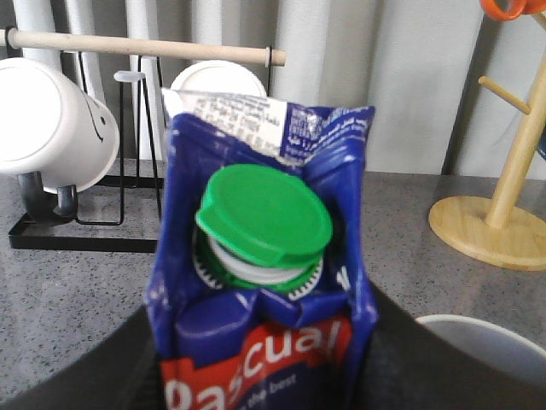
Input: Measure the straight-line distance from the point at [193, 326] to the point at [525, 225]. [inches] Reply in plain English.
Output: Estimated: 19.2in.
Input: what's the real distance the point at [304, 252] to the point at [208, 66]
[inches] Reply in plain English.
Output: It's about 10.8in.
Input: Now find how far the point at [229, 234] is from the point at [270, 304]. [inches] Reply in plain English.
Output: Roughly 0.6in.
Input: Is the point at [208, 66] further back in the scene than the point at [304, 252]? Write 1 for yes and 0 for no.
Output: 1
